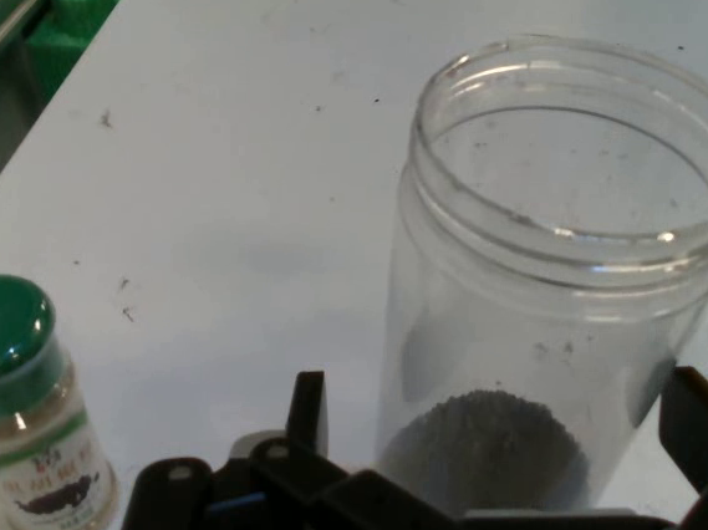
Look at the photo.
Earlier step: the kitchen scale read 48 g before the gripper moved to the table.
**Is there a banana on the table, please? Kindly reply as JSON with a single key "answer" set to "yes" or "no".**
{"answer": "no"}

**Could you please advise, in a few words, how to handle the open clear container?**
Grip gently and keep upright.

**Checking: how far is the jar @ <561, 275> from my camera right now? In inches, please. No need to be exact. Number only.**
5

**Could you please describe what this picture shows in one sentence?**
A robot's black gripper is around an open clear jar with a mound of dark grainy material inside, on a white table beside a small green-capped spice bottle.

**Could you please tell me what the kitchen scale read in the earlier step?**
The kitchen scale read 48 g.

